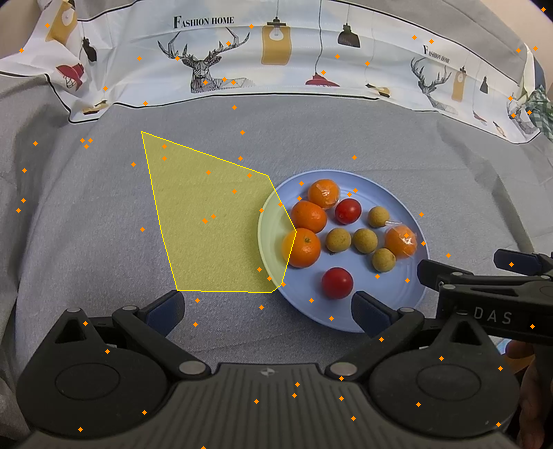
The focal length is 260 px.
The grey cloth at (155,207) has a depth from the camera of 28.1 cm.
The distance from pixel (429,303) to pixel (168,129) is 43.4 cm.
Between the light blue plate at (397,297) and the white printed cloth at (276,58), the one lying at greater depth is the white printed cloth.
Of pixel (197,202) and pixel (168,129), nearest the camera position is pixel (197,202).
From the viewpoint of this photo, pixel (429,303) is 25.2 cm away.
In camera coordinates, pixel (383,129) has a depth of 42.7 cm.
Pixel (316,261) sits 26.6 cm from the camera.
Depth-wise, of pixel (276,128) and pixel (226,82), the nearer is pixel (276,128).
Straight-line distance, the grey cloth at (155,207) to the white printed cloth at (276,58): 41.7 cm.
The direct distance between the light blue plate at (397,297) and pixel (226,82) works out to 47.9 cm.
